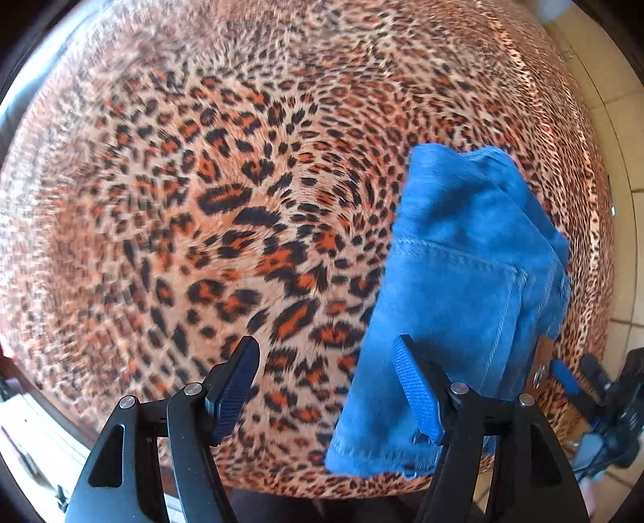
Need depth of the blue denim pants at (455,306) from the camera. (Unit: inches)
I'd say 5.1 in.
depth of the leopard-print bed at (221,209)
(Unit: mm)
About 147 mm from the camera.
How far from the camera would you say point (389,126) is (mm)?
Roughly 164 mm from the viewpoint.
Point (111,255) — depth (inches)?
Somewhere near 5.2 in.
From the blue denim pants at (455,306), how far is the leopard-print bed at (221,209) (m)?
It's about 0.156 m.
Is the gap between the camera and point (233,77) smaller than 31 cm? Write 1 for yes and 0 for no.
1
